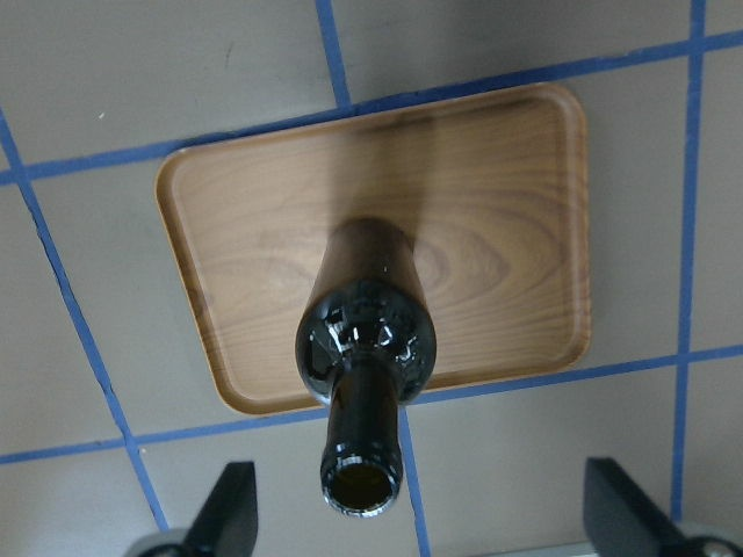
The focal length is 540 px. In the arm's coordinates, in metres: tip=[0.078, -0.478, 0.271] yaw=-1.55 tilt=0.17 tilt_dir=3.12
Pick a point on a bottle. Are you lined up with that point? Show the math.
Bottle: pixel (365, 333)
Where the gripper would land: (404, 354)
Gap right in the picture ~ -0.017 m
Gap up in the picture ~ 0.009 m
Picture right, in the arm's axes = (cos(yaw), sin(yaw)) = (cos(-1.55), sin(-1.55)) = (0.021, -1.000)
Picture up, in the arm's axes = (-sin(yaw), cos(yaw)) = (1.000, 0.021)
Move = gap right * picture right + gap up * picture up = -0.017 * (0.021, -1.000) + 0.009 * (1.000, 0.021) = (0.009, 0.017) m
Goal = tip + move = (0.078, -0.478) + (0.009, 0.017) = (0.087, -0.461) m
Distance to move = sqrt(0.009**2 + 0.017**2) = 0.019 m
Lined up (within 0.02 m)? 0.019 < 0.02, so yes
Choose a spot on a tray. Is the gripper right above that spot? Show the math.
Tray: pixel (478, 174)
Where the gripper would land: (404, 354)
Gap right in the picture ~ 0.063 m
Gap up in the picture ~ 0.062 m
Picture right, in the arm's axes = (cos(yaw), sin(yaw)) = (cos(-1.55), sin(-1.55)) = (0.021, -1.000)
Picture up, in the arm's axes = (-sin(yaw), cos(yaw)) = (1.000, 0.021)
Move = gap right * picture right + gap up * picture up = 0.063 * (0.021, -1.000) + 0.062 * (1.000, 0.021) = (0.063, -0.062) m
Goal = tip + move = (0.078, -0.478) + (0.063, -0.062) = (0.141, -0.540) m
Distance to move = sqrt(0.063**2 + (-0.062)**2) = 0.088 m
Lined up (within 0.02 m)? 0.088 >= 0.02, so no
